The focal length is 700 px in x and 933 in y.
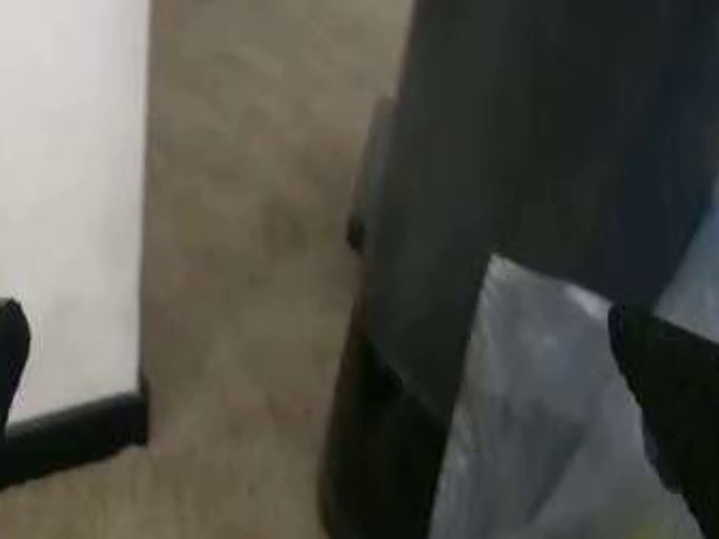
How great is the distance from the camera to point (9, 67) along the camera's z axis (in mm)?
479

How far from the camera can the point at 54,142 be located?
513 mm

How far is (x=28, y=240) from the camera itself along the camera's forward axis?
52.9 cm

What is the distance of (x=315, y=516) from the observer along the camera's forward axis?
2.405 feet

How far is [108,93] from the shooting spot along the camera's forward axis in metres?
0.518

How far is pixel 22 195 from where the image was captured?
0.513m

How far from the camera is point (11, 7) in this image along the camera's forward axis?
46.8 cm

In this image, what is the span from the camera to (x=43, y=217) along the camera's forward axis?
0.528 m
